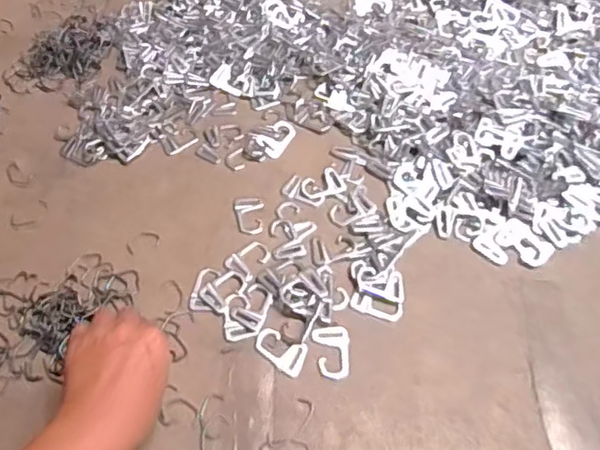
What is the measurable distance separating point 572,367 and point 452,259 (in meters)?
0.120

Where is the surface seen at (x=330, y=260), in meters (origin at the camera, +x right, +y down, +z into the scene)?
(0.024, 0.030, 0.581)

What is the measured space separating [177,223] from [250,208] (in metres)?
0.075

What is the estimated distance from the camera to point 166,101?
668 mm

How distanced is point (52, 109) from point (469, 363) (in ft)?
1.653

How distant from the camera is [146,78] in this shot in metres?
0.684

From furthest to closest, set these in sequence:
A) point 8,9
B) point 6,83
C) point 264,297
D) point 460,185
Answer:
point 8,9
point 6,83
point 460,185
point 264,297

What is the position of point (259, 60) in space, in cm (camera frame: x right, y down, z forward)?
(-5.0, -19.9, 70.2)

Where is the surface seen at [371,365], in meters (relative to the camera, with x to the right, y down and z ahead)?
(0.053, 0.112, 0.537)

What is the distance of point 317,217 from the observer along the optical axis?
0.605 m

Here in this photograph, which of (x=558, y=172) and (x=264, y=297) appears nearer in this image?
(x=264, y=297)

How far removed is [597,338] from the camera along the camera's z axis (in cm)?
56.4

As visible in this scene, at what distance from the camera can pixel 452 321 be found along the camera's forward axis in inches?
22.16

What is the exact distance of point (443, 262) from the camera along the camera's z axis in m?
0.591

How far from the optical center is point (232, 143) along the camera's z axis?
646 mm

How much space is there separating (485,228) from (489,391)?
0.150 meters

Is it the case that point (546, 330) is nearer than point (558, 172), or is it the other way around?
point (546, 330)

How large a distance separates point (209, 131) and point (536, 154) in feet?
1.091

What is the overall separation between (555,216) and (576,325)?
0.343 feet

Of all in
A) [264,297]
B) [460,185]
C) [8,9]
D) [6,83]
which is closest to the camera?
[264,297]

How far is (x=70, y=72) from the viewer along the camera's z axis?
26.99 inches

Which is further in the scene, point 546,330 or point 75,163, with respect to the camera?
point 75,163

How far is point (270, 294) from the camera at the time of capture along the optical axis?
0.557m
